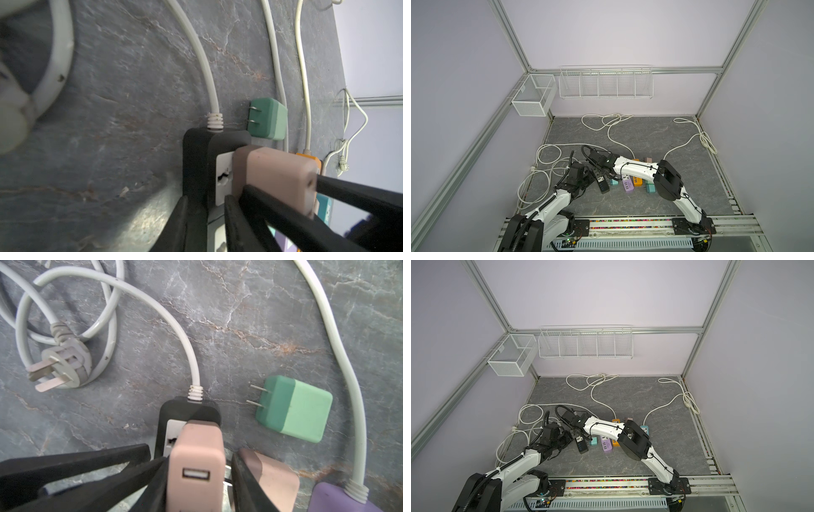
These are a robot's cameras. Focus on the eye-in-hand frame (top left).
In the gripper's own coordinates, how far up or down is the pink plug near (274, 174) from its approach axis? Roughly is fine. Reply in plain English.
Estimate: 0.03 m up.

Move the jaws to point at the black power strip near (196, 152): how far each way? Roughly is fine. Reply in plain English.
That's 0.00 m left and 0.03 m up.

right shift needed to reach the pink plug near (274, 174)?
Yes

